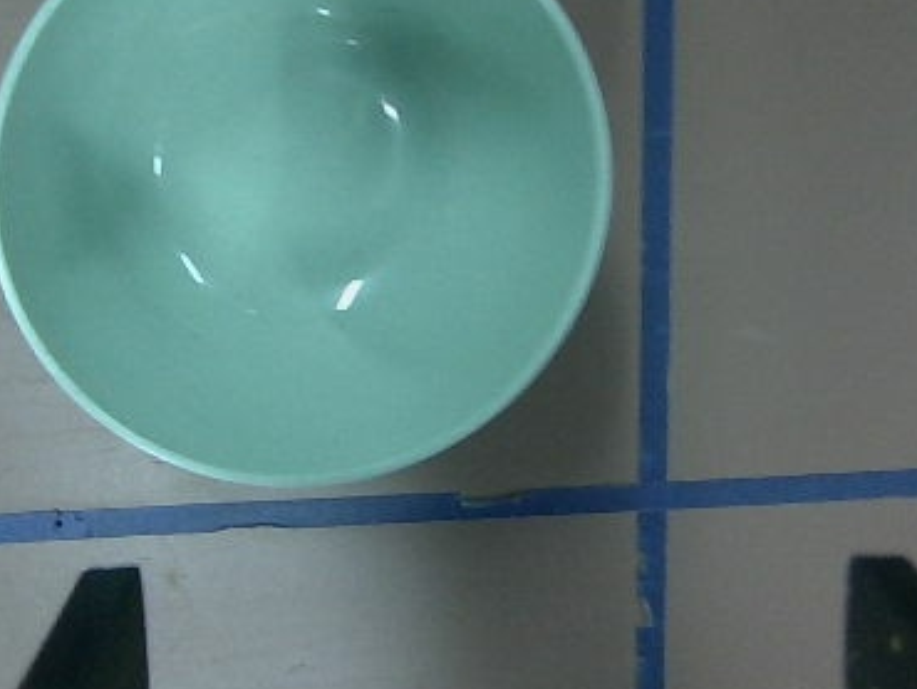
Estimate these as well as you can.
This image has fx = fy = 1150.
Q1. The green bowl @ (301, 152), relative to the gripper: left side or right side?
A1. I'd say left.

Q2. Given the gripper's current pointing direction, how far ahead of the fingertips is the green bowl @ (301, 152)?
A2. 0.19 meters from the fingertips.

